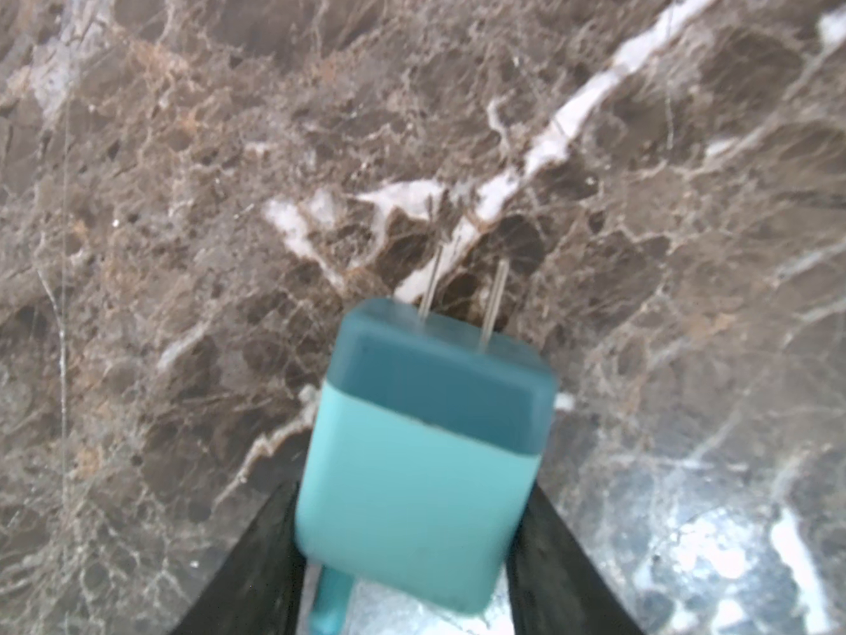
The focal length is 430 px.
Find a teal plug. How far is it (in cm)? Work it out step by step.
Pixel: (438, 397)
Edges: (314, 428), (532, 483)
Span in pixels = √((532 - 314)² + (483 - 428)²) = 225 px
Real span ≈ 4.1 cm
Depth = focal length · real span / span in pixels = 430 · 4.1 / 225 = 7.8 cm
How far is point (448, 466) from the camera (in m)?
0.077
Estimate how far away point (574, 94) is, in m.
0.096
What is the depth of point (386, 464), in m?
0.078
